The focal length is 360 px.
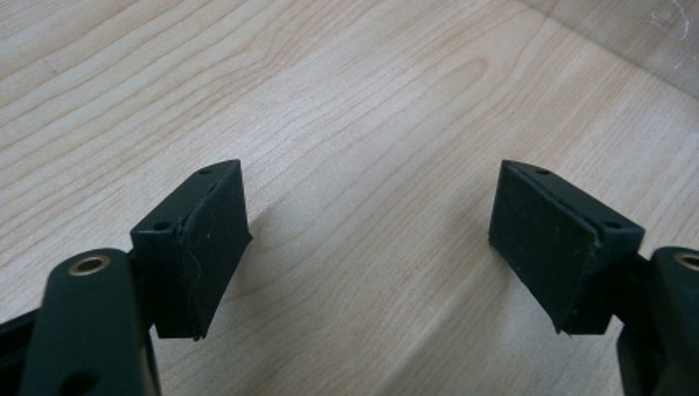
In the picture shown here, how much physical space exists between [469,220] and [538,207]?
0.034 m

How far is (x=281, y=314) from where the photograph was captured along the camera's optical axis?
3.73 inches

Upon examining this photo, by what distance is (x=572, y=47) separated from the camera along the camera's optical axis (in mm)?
137

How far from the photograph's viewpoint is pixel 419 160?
0.376ft

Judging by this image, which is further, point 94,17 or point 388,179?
point 94,17

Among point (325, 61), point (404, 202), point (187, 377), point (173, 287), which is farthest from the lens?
point (325, 61)

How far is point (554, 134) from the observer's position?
0.395 ft

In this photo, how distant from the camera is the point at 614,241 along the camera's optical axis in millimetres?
57

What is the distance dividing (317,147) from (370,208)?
0.088 feet

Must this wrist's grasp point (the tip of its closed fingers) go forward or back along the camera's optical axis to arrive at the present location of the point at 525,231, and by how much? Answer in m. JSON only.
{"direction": "back", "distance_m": 0.029}

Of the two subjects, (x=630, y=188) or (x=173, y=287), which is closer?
(x=173, y=287)

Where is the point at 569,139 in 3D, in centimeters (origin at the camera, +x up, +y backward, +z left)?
(2.0, -12.0, -7.4)

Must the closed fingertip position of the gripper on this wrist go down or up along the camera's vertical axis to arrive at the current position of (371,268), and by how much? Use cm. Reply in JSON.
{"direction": "down", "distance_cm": 2.4}

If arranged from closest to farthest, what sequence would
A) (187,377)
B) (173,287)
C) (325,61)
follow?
(173,287)
(187,377)
(325,61)

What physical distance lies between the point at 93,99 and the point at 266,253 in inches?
3.29

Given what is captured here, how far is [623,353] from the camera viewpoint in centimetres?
6.1

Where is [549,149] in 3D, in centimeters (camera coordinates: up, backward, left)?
(1.6, -11.8, -6.6)

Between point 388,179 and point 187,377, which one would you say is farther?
point 388,179

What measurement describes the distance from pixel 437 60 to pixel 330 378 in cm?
11.2

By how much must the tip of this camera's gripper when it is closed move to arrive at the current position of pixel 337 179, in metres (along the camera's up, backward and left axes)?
(0.001, -0.004, 0.009)

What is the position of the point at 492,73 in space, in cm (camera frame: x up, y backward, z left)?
(4.6, -13.1, -5.2)

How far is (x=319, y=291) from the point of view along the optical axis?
0.320 ft

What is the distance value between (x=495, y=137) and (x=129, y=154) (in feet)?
0.391

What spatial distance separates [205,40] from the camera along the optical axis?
13.4 cm

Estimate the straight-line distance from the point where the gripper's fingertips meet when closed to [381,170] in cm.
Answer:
0.9

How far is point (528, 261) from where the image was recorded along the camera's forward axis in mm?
77

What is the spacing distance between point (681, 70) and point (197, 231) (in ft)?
0.575
